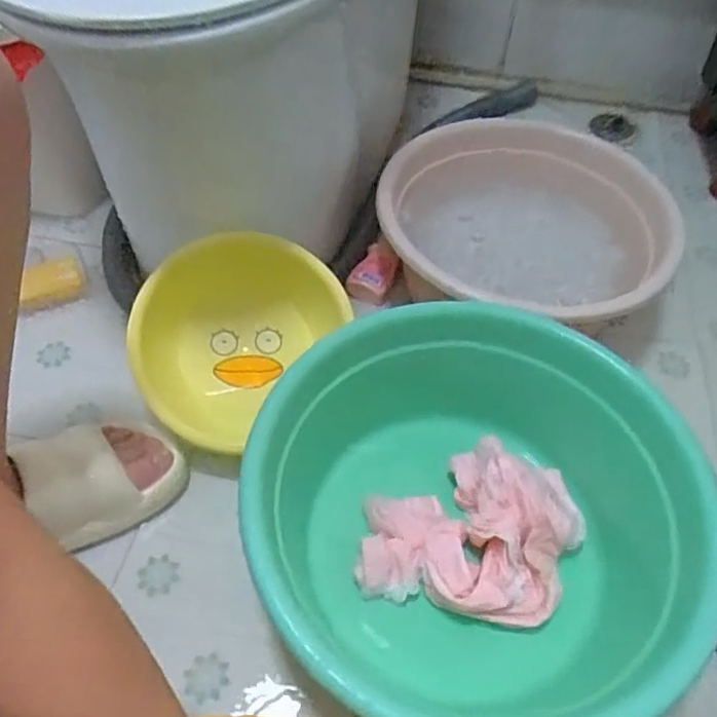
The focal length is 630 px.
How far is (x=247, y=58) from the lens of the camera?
0.578 m

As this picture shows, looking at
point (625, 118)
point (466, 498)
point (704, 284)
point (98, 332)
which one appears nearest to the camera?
point (466, 498)

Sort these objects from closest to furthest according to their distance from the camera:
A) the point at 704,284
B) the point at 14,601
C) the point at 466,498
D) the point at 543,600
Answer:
the point at 14,601 < the point at 543,600 < the point at 466,498 < the point at 704,284

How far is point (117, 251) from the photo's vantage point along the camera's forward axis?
824 millimetres

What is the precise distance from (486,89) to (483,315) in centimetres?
70.6

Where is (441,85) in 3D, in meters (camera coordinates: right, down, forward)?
(0.155, -0.511, 1.172)

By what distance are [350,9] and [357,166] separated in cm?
51.1

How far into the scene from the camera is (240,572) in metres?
0.605

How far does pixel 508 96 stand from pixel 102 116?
2.330 feet

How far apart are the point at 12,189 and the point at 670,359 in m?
0.711

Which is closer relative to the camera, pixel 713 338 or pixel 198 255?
pixel 198 255

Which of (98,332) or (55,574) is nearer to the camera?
(55,574)

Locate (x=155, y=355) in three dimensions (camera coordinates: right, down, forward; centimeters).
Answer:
(-23.0, -0.3, 71.0)

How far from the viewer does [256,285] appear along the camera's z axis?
0.676 metres

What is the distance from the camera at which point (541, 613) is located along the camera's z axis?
57.3 cm

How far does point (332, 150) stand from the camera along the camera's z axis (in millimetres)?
939

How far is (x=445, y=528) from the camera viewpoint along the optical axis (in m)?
0.607

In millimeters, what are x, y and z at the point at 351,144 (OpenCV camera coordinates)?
(-10, -317, 927)

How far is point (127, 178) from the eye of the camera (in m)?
0.703

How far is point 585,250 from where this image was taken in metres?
0.754

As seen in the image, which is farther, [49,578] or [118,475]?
[118,475]

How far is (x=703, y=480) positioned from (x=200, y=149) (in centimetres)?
72.7

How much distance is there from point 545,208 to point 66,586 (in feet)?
2.278
